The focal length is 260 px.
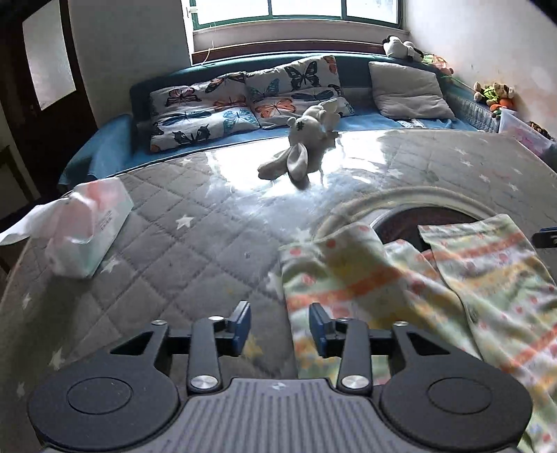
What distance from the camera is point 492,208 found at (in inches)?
10.76

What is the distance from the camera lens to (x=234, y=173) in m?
0.349

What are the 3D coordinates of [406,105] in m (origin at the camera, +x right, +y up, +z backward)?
(0.853, 0.940, -1.409)

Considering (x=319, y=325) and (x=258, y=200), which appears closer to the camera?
(x=319, y=325)

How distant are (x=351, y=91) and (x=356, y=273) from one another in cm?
171.3

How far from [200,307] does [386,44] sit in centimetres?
222.7

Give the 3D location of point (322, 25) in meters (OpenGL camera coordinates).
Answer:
(0.386, 1.973, -1.683)

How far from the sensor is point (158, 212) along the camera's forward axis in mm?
303

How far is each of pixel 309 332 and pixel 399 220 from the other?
6.72 inches

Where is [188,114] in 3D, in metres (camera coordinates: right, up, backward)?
(-0.519, 0.739, -1.265)

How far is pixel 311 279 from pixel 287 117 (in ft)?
4.202

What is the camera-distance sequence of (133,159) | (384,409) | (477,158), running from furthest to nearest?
(133,159) → (477,158) → (384,409)

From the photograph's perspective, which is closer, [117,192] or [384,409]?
[384,409]

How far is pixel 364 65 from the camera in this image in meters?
1.402

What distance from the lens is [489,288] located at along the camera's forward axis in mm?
191

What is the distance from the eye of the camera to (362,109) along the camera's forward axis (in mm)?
1501

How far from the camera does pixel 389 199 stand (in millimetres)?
293

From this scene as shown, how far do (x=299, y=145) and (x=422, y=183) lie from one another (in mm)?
182

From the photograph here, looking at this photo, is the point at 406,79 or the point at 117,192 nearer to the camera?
the point at 117,192

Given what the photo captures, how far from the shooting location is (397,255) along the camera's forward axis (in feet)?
0.759

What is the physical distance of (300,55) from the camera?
4.447 ft

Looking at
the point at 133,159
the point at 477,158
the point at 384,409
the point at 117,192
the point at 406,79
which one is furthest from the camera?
the point at 406,79

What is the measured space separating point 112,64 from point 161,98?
0.530 metres
